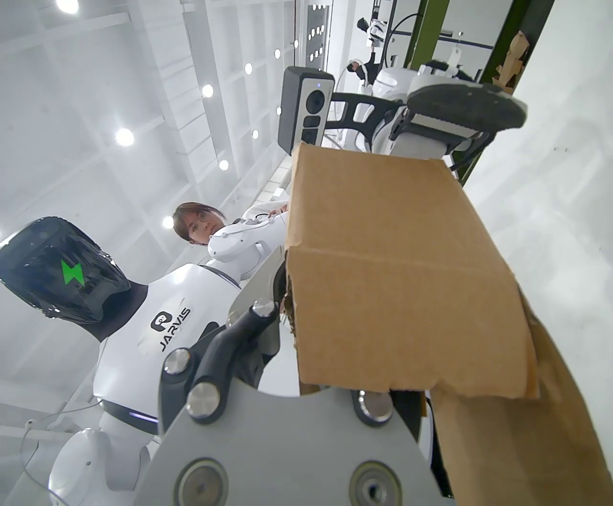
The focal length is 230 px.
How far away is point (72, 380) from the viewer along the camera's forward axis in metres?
3.03

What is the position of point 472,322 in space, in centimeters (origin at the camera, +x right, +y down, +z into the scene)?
(4.9, 2.2, 6.2)

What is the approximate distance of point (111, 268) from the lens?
0.45 meters

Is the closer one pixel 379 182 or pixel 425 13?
pixel 379 182

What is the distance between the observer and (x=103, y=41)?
2.68 m

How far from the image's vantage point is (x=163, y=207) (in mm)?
4087

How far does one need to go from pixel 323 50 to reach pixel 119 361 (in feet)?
22.96

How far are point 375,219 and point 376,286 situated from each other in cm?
2.5

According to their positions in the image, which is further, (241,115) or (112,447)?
(241,115)

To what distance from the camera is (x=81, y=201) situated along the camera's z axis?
3.02 m

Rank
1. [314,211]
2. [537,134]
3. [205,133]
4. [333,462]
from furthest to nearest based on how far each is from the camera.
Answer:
[205,133], [537,134], [314,211], [333,462]

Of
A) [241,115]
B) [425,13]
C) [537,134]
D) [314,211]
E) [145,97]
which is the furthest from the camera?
[241,115]

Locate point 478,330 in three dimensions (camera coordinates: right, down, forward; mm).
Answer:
(50, 24, 61)

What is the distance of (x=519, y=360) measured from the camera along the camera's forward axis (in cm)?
5.7

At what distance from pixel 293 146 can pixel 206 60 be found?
16.336ft

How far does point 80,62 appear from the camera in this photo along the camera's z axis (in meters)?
2.56

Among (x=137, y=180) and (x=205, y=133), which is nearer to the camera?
(x=137, y=180)

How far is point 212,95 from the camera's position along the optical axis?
4.07 metres

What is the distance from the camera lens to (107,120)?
3061 mm

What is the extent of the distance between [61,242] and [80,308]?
0.413ft

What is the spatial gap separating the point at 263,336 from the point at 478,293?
0.237 feet

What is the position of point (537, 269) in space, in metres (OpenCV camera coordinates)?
(0.308, 0.031, 0.274)

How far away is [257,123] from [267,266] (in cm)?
595.5
